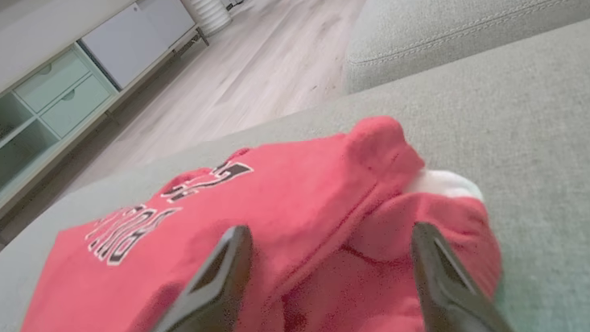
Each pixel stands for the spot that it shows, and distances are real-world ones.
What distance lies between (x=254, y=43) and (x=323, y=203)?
7.849ft

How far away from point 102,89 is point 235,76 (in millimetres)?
762

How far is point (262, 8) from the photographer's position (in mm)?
3122

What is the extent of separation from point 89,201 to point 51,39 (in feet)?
7.87

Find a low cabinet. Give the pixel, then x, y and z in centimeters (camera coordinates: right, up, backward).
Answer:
(27, 118), at (-123.7, 21.8, -194.6)

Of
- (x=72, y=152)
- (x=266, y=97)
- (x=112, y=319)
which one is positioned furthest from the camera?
(x=72, y=152)

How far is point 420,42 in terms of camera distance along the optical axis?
446 mm

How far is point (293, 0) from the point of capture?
2807 mm

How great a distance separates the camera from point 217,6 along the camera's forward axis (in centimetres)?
323.8

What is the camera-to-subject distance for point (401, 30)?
1.537ft

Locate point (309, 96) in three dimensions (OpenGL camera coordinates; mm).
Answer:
(51, 232, -1366)

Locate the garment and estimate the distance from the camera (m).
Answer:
(293, 198), 0.122 m

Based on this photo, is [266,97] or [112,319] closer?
[112,319]

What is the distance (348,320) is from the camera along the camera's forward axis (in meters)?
0.11

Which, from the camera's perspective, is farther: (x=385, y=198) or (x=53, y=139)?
(x=53, y=139)

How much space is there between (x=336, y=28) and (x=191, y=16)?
1.51 m

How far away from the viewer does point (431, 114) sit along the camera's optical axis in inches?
8.91

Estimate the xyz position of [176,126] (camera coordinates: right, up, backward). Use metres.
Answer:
(-0.532, 0.172, -1.869)

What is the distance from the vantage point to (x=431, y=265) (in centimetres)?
8.5
